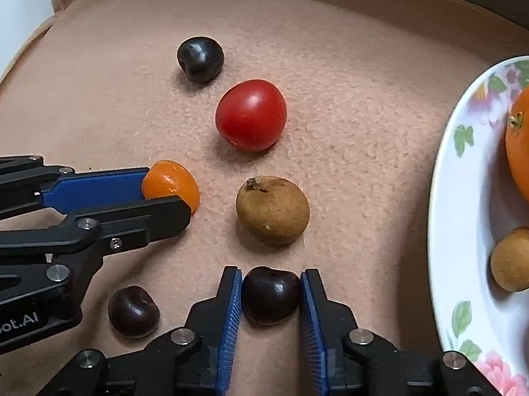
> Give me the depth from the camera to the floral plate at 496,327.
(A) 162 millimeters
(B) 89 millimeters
(B)
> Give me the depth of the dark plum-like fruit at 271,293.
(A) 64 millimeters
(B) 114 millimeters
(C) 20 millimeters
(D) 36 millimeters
(B)
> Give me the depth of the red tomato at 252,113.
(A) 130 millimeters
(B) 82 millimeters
(A)
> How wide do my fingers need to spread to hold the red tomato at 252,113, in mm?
31 millimeters
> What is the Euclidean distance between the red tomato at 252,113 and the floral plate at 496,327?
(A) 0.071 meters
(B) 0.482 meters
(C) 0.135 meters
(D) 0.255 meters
(C)
